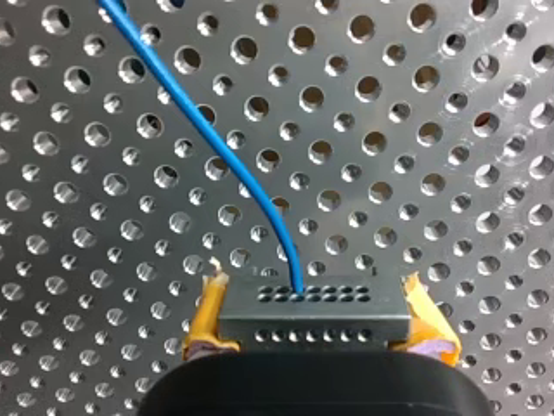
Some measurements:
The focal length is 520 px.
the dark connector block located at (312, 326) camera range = 0.111m.
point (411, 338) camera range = 0.112m.
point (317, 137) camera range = 0.193m.
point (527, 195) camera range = 0.197m.
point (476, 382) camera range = 0.239m.
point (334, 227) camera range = 0.209m.
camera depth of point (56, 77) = 0.190m.
